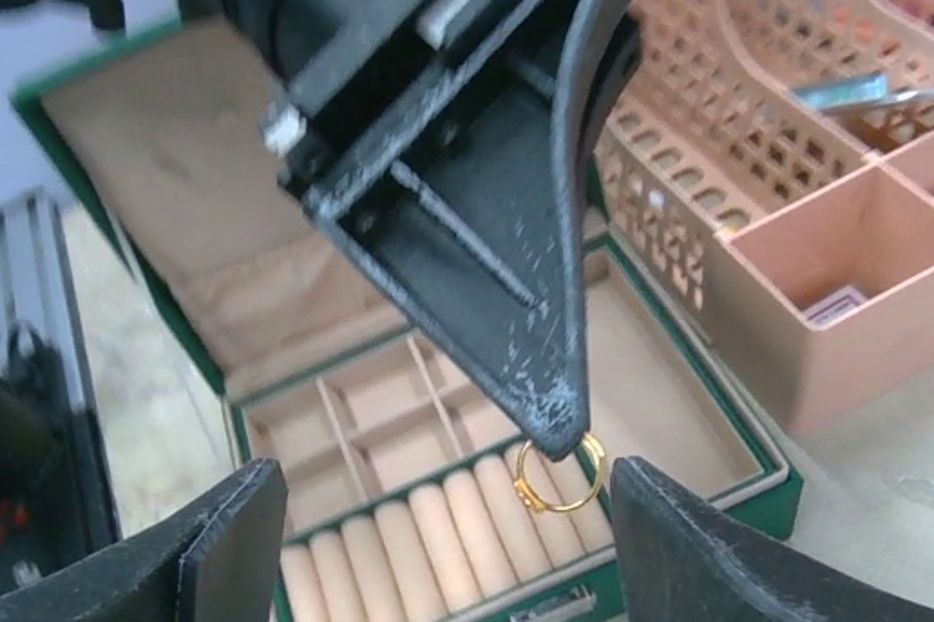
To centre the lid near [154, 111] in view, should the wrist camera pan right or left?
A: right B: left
B
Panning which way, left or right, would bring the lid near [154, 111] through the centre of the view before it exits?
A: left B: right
A
